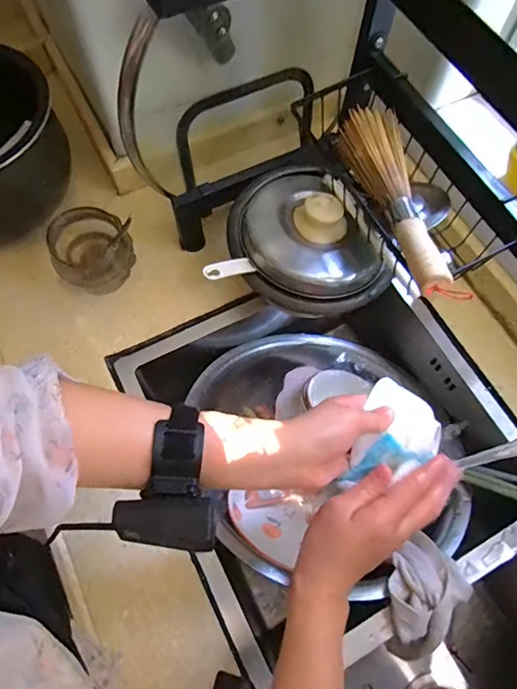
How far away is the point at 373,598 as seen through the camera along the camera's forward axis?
46.3 cm

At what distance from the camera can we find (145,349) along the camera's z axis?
0.58 m

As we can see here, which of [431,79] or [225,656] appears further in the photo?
[431,79]

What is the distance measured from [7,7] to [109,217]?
577 mm

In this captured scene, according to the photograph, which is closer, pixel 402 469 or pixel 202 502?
pixel 202 502

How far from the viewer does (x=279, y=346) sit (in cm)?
69.7

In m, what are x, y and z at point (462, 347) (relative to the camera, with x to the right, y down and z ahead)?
(0.269, 0.004, 0.604)

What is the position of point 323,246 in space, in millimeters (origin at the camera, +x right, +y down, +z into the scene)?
(71, -107, 506)

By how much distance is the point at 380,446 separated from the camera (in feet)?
1.34

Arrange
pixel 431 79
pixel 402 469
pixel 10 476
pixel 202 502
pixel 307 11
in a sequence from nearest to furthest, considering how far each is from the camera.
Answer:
pixel 10 476, pixel 202 502, pixel 402 469, pixel 431 79, pixel 307 11

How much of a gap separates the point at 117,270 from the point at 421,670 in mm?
638

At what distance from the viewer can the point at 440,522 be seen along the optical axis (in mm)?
545

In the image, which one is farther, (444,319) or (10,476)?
(444,319)

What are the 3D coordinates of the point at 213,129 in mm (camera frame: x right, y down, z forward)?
(-63, -299, 639)

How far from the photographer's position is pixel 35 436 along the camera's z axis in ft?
0.95

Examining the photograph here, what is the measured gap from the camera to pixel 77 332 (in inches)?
22.61

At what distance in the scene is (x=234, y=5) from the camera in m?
0.56

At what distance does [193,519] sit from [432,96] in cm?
55.3

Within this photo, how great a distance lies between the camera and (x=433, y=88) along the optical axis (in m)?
0.56

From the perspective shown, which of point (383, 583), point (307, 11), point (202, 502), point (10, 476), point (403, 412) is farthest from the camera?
point (307, 11)

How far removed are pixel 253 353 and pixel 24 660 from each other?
453 mm

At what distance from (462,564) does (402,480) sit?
0.19m

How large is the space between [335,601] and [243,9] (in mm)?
656
